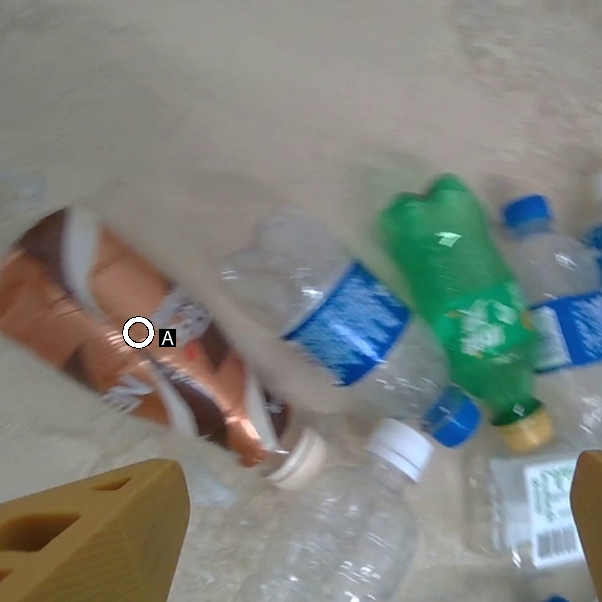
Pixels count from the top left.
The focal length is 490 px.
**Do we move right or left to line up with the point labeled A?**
left

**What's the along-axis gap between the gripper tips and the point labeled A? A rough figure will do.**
~98 millimetres

